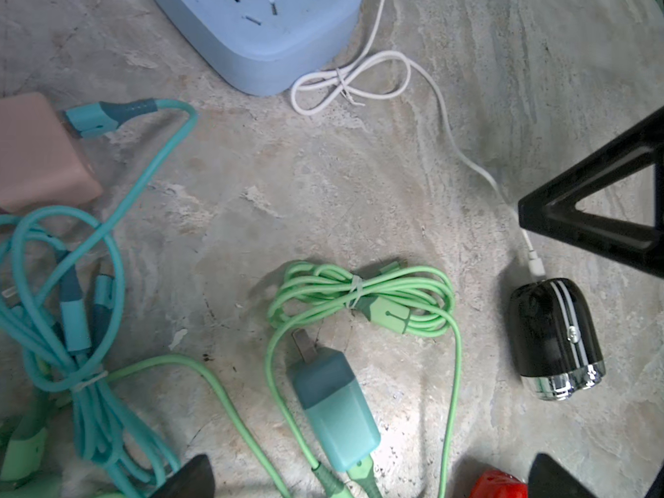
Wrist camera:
For alignment with the blue power hub near (329, 391), would you move the gripper left or right?
a) left
b) right
Answer: a) left
How far does the arm still need to advance before the fingertips are even with the blue power hub near (329, 391)?
a) 10.1cm
b) 4.7cm
Answer: b) 4.7cm
